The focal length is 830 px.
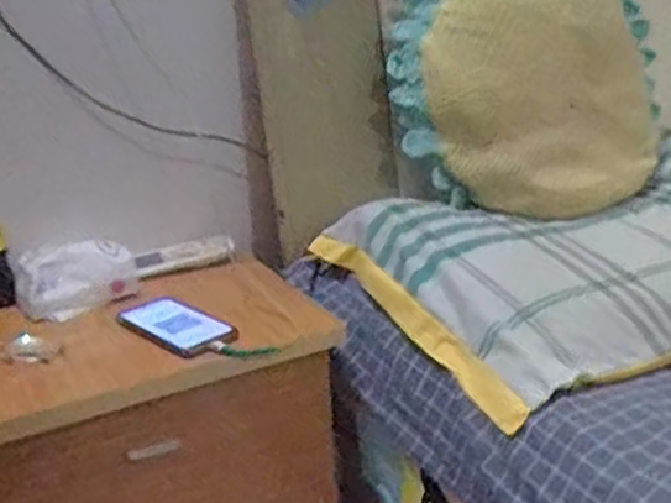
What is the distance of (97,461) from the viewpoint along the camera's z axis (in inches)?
32.96

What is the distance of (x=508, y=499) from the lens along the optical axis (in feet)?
2.494

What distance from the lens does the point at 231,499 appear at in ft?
2.981

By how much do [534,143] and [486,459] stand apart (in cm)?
48.3

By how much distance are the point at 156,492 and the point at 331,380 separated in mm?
218

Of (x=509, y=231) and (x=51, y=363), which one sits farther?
(x=509, y=231)

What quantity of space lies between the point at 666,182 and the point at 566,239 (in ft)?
0.921

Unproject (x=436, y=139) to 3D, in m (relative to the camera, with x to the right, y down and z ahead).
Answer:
(0.139, -0.154, 1.137)

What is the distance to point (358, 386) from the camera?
92.3cm

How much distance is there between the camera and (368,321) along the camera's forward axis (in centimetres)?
95.5

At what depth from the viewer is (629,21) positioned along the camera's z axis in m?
1.366

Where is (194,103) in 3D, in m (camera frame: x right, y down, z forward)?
(-0.256, -0.270, 1.525)

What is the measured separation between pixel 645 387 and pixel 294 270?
441 mm

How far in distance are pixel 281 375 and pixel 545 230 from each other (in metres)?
0.387

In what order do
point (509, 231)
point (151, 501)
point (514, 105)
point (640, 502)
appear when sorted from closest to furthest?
point (640, 502), point (151, 501), point (509, 231), point (514, 105)

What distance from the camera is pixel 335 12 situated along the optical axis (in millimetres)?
1306

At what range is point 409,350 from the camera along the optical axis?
91.1 cm

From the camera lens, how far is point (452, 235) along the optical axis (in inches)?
39.68

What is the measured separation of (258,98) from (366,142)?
0.189 m

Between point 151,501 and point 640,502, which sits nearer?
point 640,502

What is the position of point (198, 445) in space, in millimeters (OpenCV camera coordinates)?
(-144, 204, 881)

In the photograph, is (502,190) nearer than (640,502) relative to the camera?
No

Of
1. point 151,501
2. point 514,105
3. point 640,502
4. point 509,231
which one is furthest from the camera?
point 514,105
